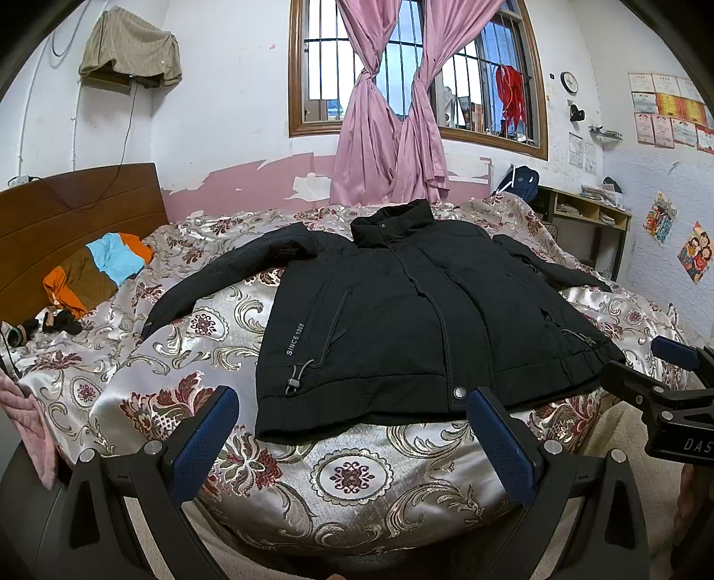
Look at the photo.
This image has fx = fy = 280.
Query: Find which of the bed at pixel (x=353, y=482) and point (x=570, y=196) lies farther from the camera.
Result: Point (x=570, y=196).
Query: Depth of point (x=341, y=546) from the viewer?
Result: About 0.210 m.
Query: Distance of point (x=481, y=414) from the lens?
Result: About 0.091 m.
Query: Is the distance from the camera to point (x=392, y=143) greater than the distance to point (x=412, y=503)? (Y/N)
Result: Y.
